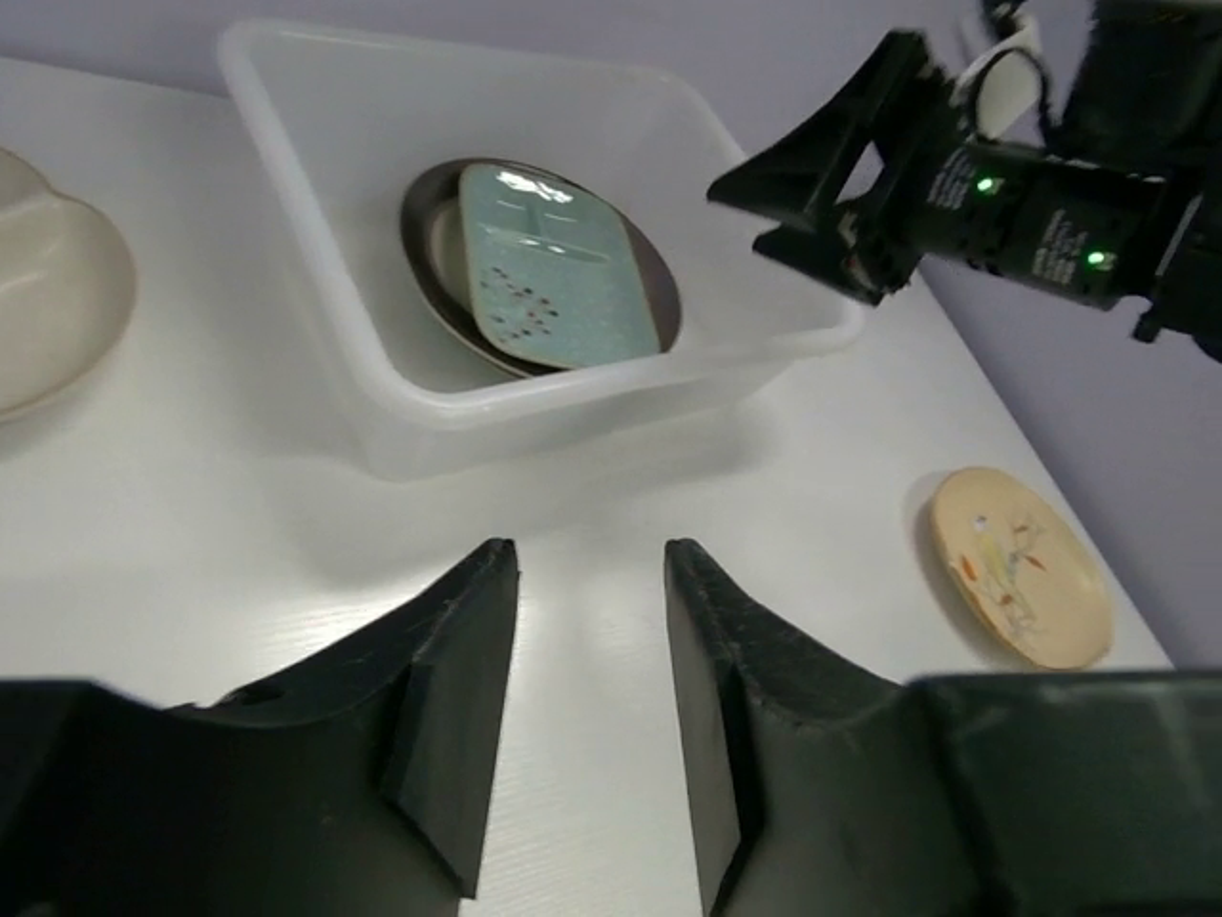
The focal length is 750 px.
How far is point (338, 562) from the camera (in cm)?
42.2
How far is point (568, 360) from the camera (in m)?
0.502
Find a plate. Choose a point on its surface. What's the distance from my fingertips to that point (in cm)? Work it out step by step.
Where the fingertips would meet: pixel (586, 551), depth ≈ 14.9 cm
Plate: pixel (1020, 564), depth ≈ 68.9 cm
Forward = object depth - fingertip depth = 68.9 - 14.9 = 54.0 cm
Right of the fingertips ≈ 38.1 cm
Down from the fingertips ≈ 7.2 cm
Total distance = √(forward² + right² + down²) = √(54.0² + 38.1² + 7.2²) = 66.5 cm
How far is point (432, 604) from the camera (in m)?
0.106
